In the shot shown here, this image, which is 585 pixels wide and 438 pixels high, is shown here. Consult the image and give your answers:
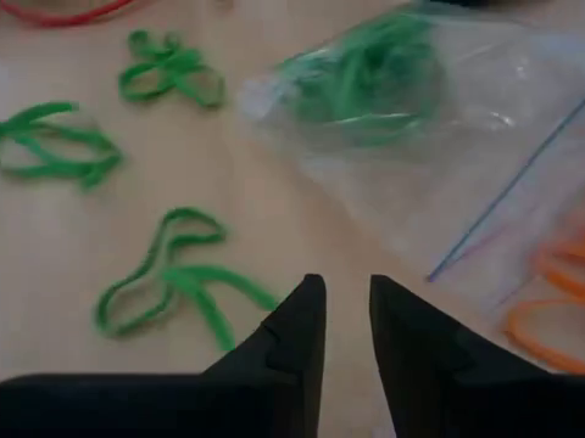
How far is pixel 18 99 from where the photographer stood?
23.7 centimetres

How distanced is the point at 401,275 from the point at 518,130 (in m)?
0.109

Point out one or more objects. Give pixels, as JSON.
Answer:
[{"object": "loose green rubber band", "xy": [173, 286]}, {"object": "clear zip bag", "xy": [458, 145]}]

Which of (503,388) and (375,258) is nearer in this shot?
(503,388)

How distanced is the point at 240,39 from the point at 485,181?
0.563 ft

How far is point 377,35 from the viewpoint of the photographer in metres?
0.237

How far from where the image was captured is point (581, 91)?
0.214 meters

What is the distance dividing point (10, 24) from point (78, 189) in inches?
6.19

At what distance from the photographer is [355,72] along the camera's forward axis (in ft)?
0.757

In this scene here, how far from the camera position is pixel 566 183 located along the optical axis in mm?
186

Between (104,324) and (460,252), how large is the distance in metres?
0.155

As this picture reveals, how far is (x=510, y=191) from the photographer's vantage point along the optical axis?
0.185 meters

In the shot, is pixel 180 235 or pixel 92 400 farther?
pixel 180 235

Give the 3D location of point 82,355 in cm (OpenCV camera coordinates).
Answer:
(-8.4, 5.5, 16.1)

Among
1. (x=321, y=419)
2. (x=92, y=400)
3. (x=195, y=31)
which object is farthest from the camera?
(x=195, y=31)

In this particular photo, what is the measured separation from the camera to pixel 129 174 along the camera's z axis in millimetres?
205

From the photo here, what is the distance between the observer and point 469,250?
0.563ft

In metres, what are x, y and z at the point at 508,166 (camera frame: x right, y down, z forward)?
(0.109, -0.027, 0.193)
